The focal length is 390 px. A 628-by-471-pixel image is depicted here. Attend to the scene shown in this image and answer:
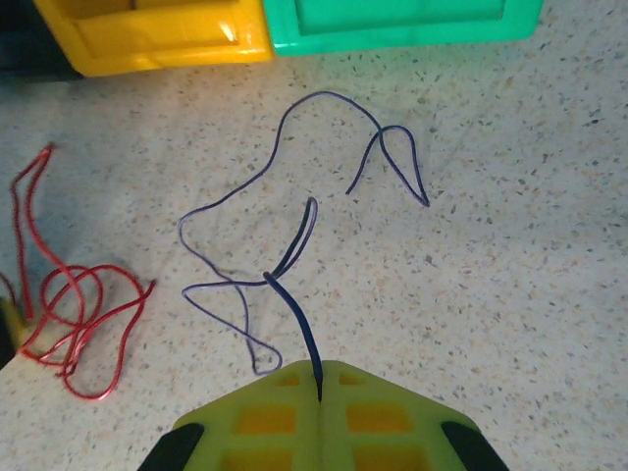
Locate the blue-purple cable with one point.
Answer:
(305,325)

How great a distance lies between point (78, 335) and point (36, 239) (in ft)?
0.228

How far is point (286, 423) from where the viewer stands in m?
0.069

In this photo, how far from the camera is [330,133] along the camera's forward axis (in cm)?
21.4

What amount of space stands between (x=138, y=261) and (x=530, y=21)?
9.42 inches

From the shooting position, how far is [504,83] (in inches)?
7.65

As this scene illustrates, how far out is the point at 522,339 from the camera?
182 millimetres

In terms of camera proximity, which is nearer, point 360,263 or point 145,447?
point 360,263

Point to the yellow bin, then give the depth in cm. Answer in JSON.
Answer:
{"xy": [157, 39], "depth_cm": 20.1}

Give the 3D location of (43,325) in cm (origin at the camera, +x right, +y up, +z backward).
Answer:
(-17.7, -5.6, -24.7)

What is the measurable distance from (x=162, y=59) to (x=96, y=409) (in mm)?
211

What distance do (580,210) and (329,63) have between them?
5.95 inches

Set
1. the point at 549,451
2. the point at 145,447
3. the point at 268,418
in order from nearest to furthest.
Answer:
the point at 268,418, the point at 549,451, the point at 145,447

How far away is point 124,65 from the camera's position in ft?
0.703

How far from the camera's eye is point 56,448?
23.8cm

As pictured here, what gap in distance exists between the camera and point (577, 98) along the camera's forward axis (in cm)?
18.5

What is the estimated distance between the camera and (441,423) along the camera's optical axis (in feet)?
0.204

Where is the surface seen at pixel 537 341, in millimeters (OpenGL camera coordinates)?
(105, -49, -180)

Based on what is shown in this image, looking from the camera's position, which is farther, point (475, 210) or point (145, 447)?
point (145, 447)
